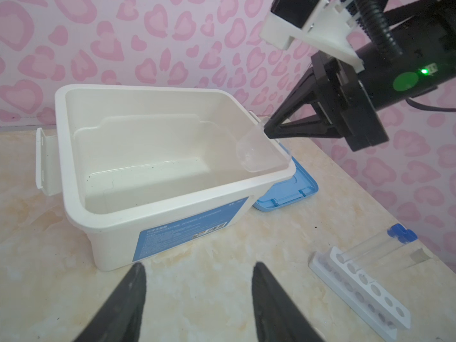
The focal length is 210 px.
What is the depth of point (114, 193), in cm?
40.8
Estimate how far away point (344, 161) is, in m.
0.786
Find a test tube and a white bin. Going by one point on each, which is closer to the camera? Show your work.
Test tube: pixel (388, 235), depth: about 33.4 cm
White bin: pixel (157, 182), depth: about 45.7 cm
Comparison: 33.4 < 45.7
Answer: test tube
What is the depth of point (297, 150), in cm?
73.3
